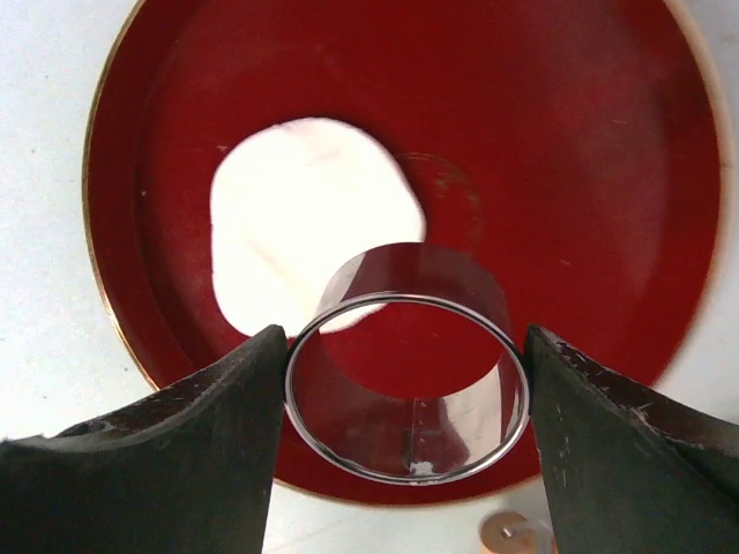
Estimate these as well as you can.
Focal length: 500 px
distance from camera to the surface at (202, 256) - 261 millimetres
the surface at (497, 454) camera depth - 140 millimetres
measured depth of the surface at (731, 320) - 261 millimetres
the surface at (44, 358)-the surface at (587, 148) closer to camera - the surface at (587, 148)
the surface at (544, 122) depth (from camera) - 240 millimetres
